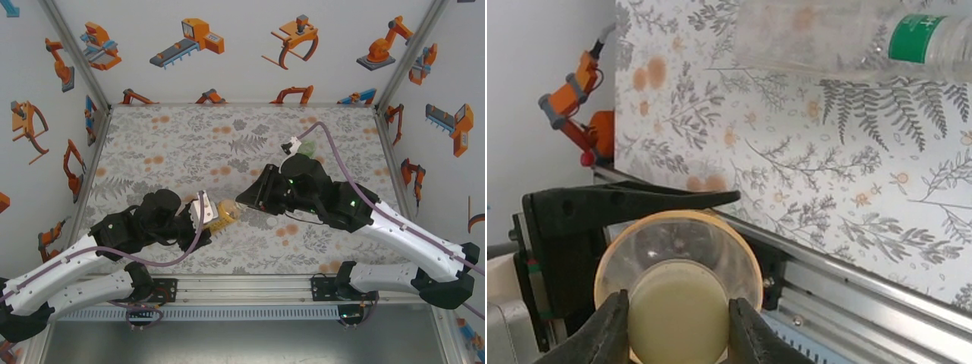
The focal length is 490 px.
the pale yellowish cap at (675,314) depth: 14.5 cm.
